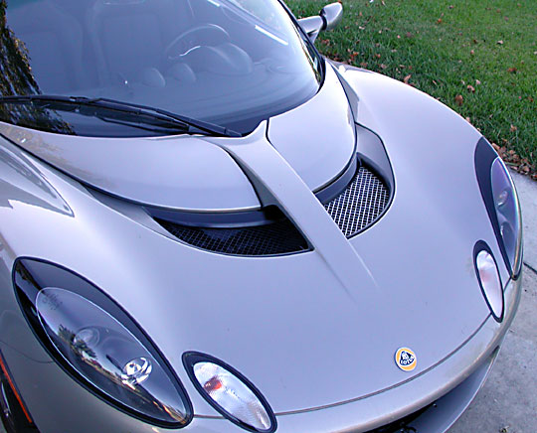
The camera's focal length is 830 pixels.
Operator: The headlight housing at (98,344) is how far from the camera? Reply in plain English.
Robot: 1.87 m, roughly.
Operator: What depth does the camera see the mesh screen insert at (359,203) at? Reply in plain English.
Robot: It's 2.32 m away.
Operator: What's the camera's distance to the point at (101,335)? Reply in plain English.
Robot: 1.87 m, roughly.
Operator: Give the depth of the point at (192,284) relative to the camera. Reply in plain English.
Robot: Its depth is about 1.98 m.
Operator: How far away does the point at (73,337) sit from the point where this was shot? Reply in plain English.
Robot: Its depth is about 1.87 m.
